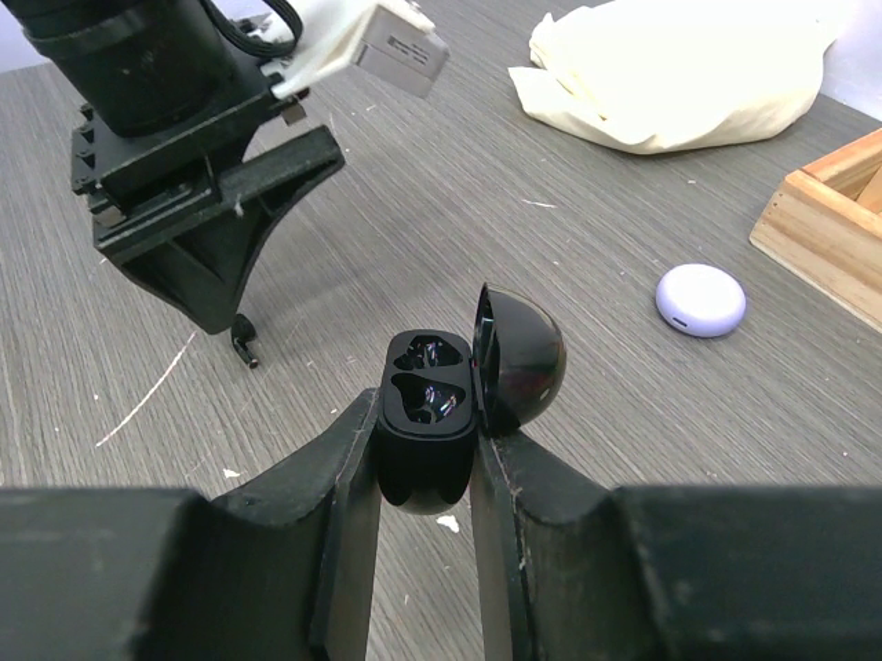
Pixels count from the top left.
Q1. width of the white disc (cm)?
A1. 4.7 cm

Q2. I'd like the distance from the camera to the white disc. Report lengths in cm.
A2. 30.5 cm

